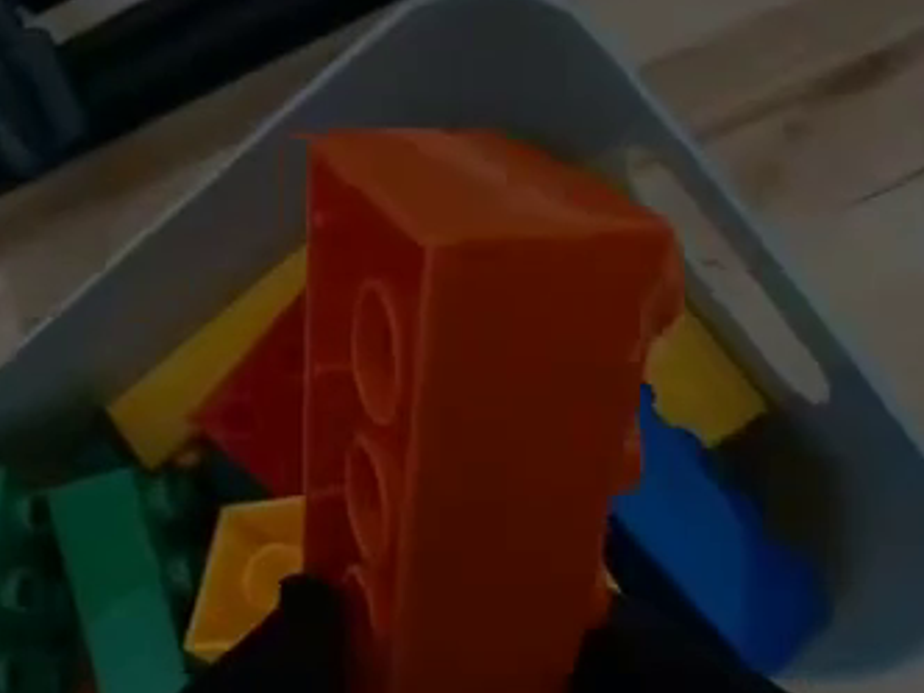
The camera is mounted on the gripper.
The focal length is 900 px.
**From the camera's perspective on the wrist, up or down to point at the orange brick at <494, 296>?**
up

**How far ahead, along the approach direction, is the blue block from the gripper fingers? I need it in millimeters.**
57

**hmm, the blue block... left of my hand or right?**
right

